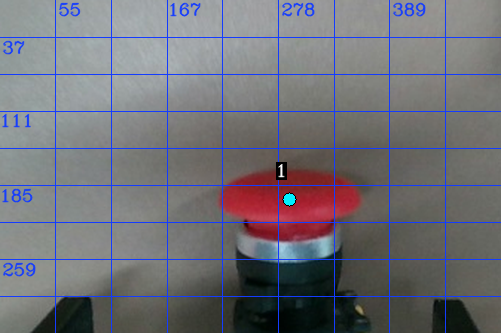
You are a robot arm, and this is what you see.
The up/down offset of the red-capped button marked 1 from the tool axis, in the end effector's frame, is 3.4 cm up.
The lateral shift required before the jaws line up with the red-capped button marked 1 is 0.7 cm to the right.
